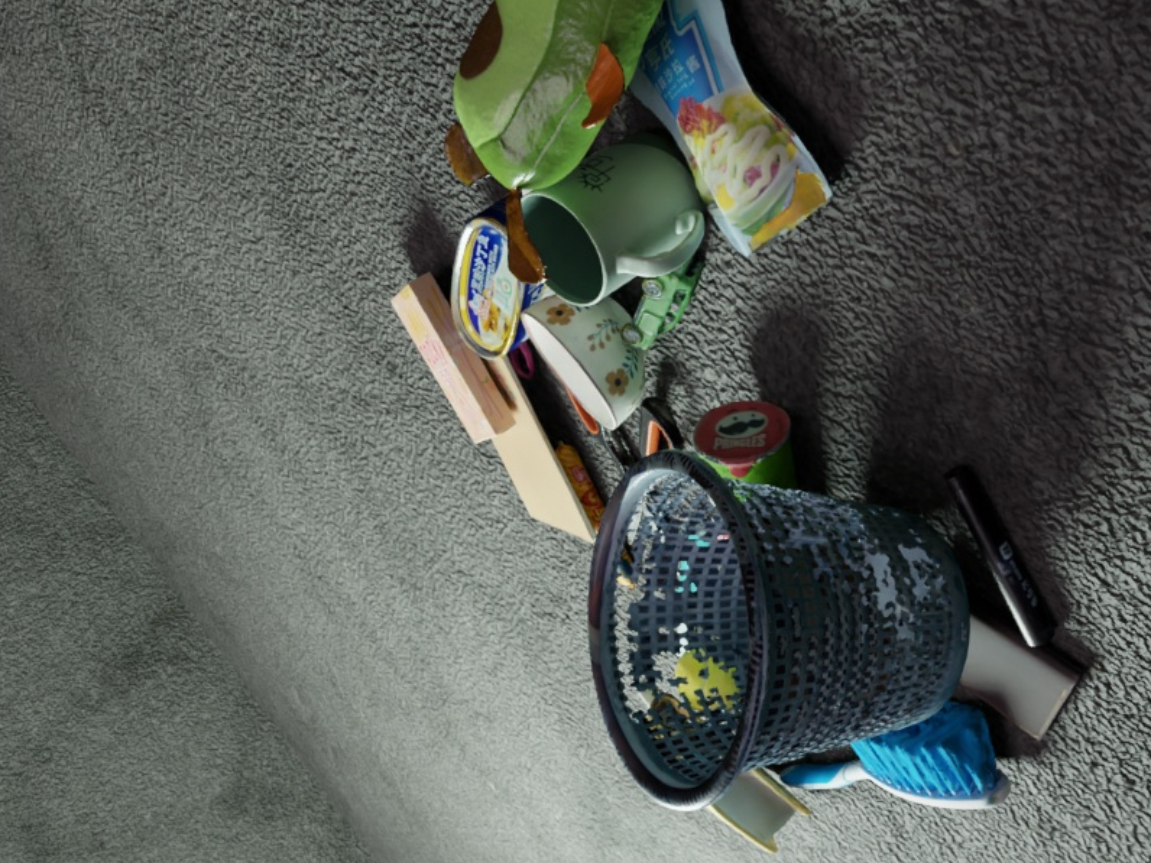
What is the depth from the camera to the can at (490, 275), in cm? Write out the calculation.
Edge pixels: (497, 201), (496, 357)
Real size across the line of sight ≈ 12.5 cm
Size in the image = √((497 - 496)² + (357 - 201)²) = 156 px
Focal length ≈ 1330 px
Depth = focal length × real size / size in the image = 1330 × 12.5 / 156 = 106.6 cm
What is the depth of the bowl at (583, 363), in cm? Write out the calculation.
Edge pixels: (544, 297), (631, 416)
Real size across the line of sight ≈ 11.2 cm
Size in the image = √((631 - 544)² + (416 - 297)²) = 147 px
Depth = focal length × real size / size in the image = 1330 × 11.2 / 147 = 101.3 cm
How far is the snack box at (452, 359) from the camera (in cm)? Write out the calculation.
Edge pixels: (405, 285), (498, 434)
Real size across the line of sight ≈ 16.1 cm
Size in the image = √((498 - 405)² + (434 - 285)²) = 176 px
Depth = focal length × real size / size in the image = 1330 × 16.1 / 176 = 121.7 cm
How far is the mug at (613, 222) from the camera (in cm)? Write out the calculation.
Edge pixels: (535, 249), (697, 187)
Real size across the line of sight ≈ 11.3 cm
Size in the image = √((697 - 535)² + (249 - 187)²) = 173 px
Depth = focal length × real size / size in the image = 1330 × 11.3 / 173 = 86.9 cm
